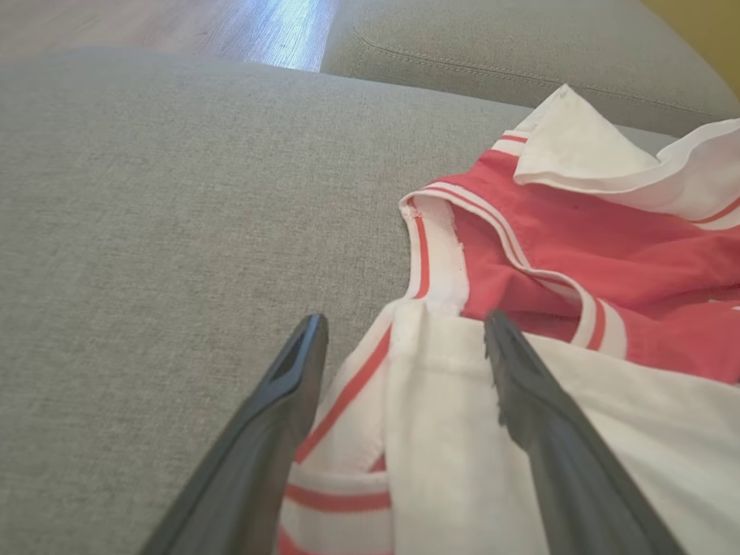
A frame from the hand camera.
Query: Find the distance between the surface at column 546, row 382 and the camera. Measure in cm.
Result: around 8 centimetres
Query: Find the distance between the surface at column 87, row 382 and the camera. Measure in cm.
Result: around 13 centimetres
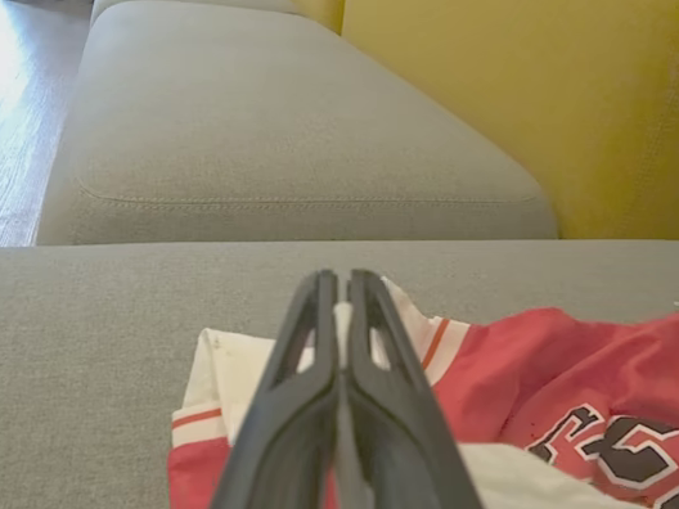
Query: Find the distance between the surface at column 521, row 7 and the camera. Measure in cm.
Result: around 86 centimetres
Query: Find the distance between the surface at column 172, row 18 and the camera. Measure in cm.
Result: around 124 centimetres
